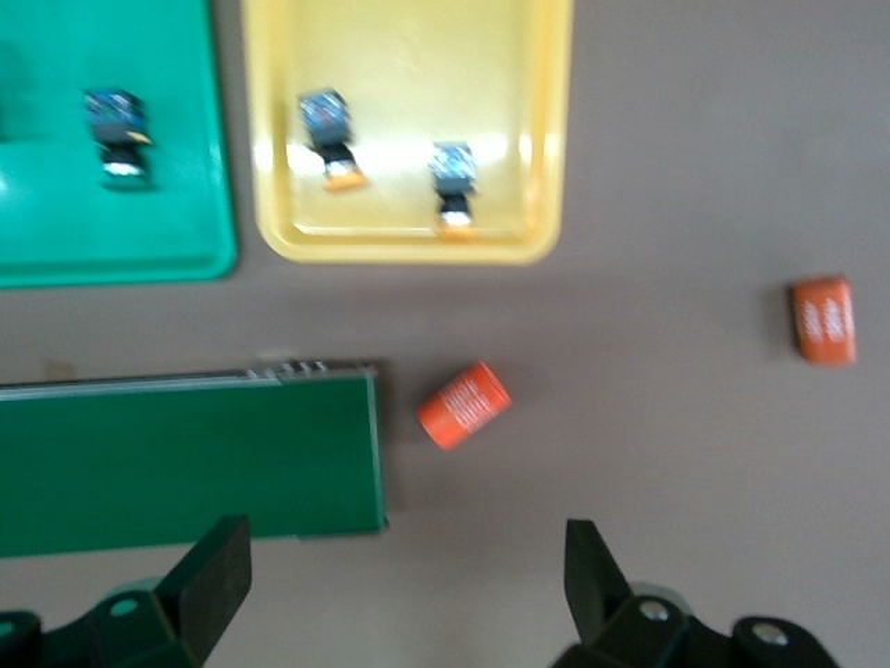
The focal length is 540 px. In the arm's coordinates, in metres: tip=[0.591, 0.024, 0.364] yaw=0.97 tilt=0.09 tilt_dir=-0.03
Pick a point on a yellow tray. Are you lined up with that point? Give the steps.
Yellow tray: pixel (424, 70)
Spot straight below the gripper: (414, 325)
Gap right in the picture: about 0.015 m
Gap up in the picture: about 0.230 m
Picture right, in the arm's axes = (cos(yaw), sin(yaw)) = (cos(0.97), sin(0.97)) = (0.565, 0.825)
Picture up, in the arm's axes = (-sin(yaw), cos(yaw)) = (-0.825, 0.565)
Move = gap right * picture right + gap up * picture up = 0.015 * (0.565, 0.825) + 0.230 * (-0.825, 0.565) = (-0.181, 0.142) m
New position = tip + move = (0.591, 0.024) + (-0.181, 0.142) = (0.410, 0.166) m
Distance to move = sqrt((-0.181)^2 + 0.142^2) = 0.230 m
Lined up (within 0.02 m)? 0.230 >= 0.02, so no
